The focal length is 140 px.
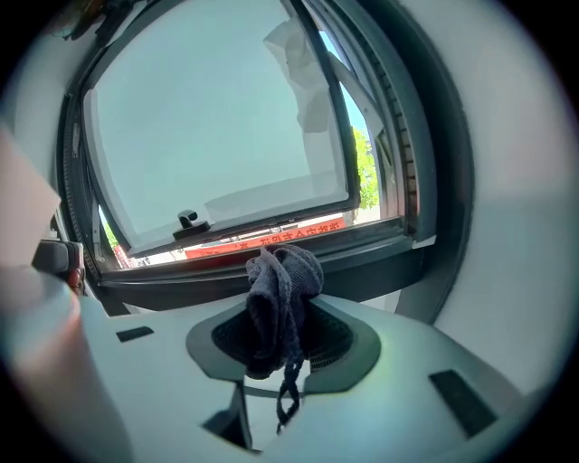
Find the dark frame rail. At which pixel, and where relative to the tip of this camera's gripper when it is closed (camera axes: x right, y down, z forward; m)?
[362,250], offset (0.081, -0.031, 0.018)

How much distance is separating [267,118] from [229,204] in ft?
0.68

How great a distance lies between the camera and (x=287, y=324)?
7.6cm

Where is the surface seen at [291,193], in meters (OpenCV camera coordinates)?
(0.010, -0.075, 0.298)

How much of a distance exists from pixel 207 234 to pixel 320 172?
295 mm

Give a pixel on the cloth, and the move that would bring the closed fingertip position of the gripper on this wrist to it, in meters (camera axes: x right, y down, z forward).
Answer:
(282,288), offset (0.004, -0.018, -0.031)

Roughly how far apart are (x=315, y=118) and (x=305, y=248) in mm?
187

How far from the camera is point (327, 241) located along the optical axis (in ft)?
0.45

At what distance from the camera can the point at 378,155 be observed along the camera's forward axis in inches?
7.14

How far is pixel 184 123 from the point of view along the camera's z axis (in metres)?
0.22

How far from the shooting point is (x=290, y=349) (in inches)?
2.83

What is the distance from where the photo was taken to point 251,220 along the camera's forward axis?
0.958 ft

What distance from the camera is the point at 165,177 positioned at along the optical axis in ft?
0.90

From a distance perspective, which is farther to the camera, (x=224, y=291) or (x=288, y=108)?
(x=288, y=108)

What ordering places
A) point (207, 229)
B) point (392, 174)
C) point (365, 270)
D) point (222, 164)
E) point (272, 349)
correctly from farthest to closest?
point (207, 229) → point (222, 164) → point (392, 174) → point (365, 270) → point (272, 349)

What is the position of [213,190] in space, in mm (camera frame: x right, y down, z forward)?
(-175, -89, 294)

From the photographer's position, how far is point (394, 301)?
0.21 meters

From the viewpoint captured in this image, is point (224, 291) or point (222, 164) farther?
point (222, 164)

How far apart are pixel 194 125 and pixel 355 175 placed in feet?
1.18
